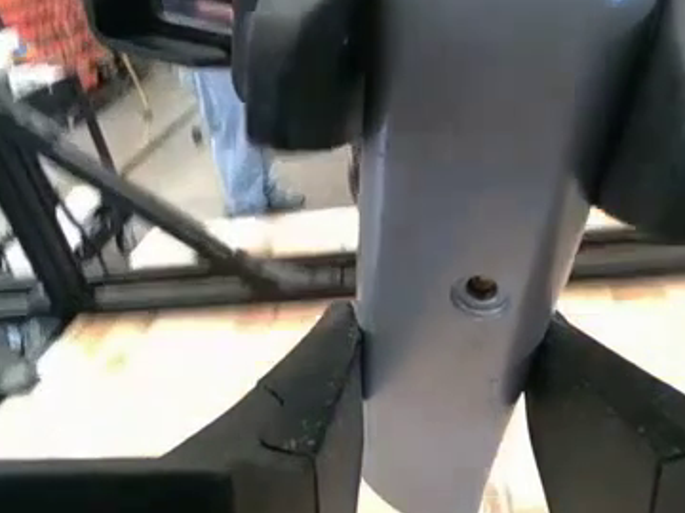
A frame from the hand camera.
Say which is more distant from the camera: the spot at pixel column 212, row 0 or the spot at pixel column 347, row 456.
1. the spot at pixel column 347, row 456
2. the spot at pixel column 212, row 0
2

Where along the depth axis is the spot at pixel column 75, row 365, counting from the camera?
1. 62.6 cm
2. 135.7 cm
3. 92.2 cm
1

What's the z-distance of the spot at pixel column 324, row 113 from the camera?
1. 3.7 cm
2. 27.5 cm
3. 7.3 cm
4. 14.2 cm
3

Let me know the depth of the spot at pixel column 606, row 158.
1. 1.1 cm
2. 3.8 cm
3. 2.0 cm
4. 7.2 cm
4

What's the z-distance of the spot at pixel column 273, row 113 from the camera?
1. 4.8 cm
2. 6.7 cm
2

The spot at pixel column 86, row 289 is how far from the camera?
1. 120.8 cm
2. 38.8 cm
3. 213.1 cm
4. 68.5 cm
4

